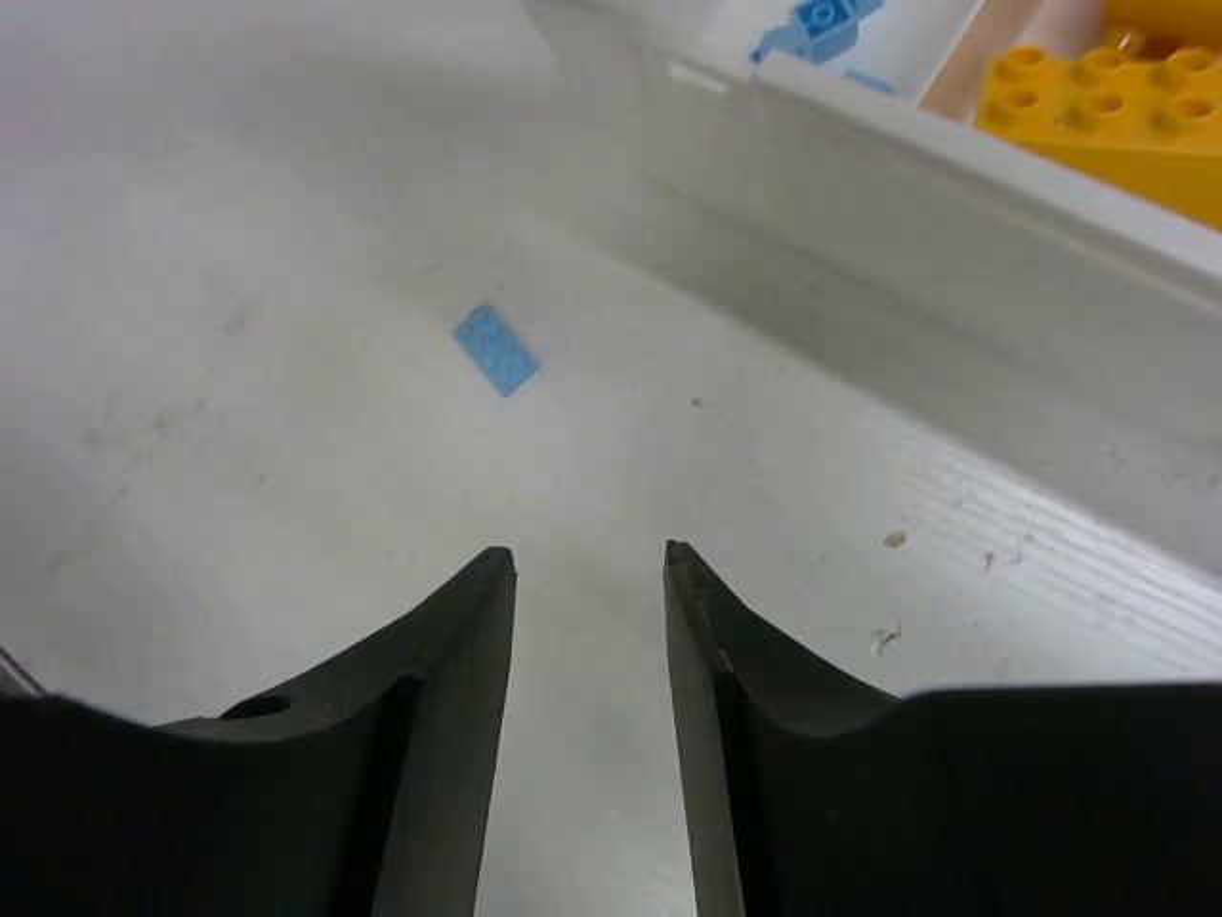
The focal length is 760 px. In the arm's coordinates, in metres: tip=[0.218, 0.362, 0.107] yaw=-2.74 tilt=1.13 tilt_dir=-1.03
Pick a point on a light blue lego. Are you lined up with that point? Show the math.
Light blue lego: at (489, 342)
Spot straight below the gripper: (677, 588)
Error right in the picture ≈ -0.060 m
Error up in the picture ≈ 0.083 m
Picture right, in the arm's axes = (cos(yaw), sin(yaw)) = (cos(-2.74), sin(-2.74)) = (-0.920, -0.391)
Picture up, in the arm's axes = (-sin(yaw), cos(yaw)) = (0.391, -0.920)
Move = error right * picture right + error up * picture up = -0.060 * (-0.920, -0.391) + 0.083 * (0.391, -0.920) = (0.088, -0.053) m
Goal = tip + move = (0.218, 0.362) + (0.088, -0.053) = (0.306, 0.309) m
Distance to move = sqrt(0.088^2 + (-0.053)^2) = 0.103 m
Lined up (within 0.02 m)? 0.103 >= 0.02, so no
